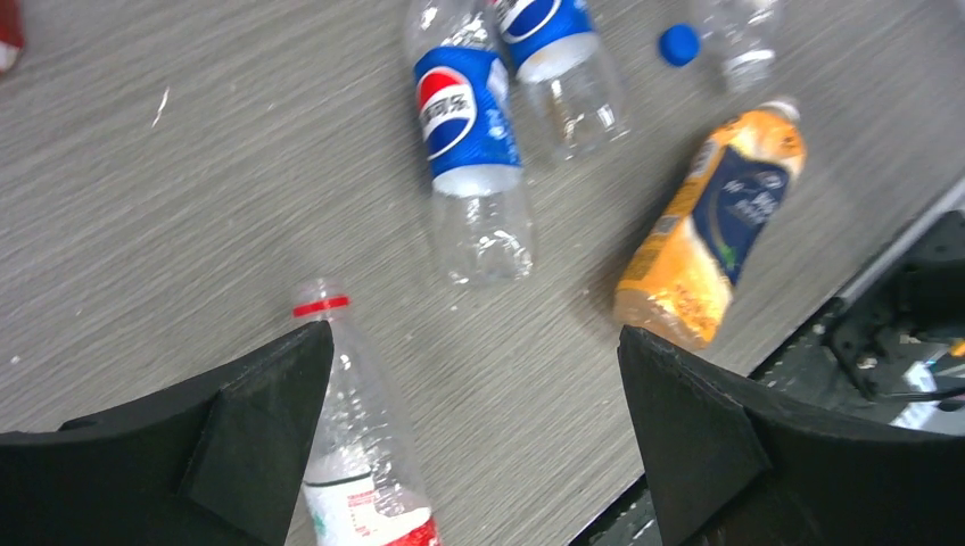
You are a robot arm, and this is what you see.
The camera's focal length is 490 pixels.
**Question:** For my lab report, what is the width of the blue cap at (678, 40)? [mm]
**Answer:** About 32 millimetres, judging by the image.

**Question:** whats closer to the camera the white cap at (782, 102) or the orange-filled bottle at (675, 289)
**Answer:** It looks like the orange-filled bottle is nearer.

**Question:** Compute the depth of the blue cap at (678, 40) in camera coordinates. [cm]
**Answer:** Roughly 37.8 centimetres from the viewpoint.

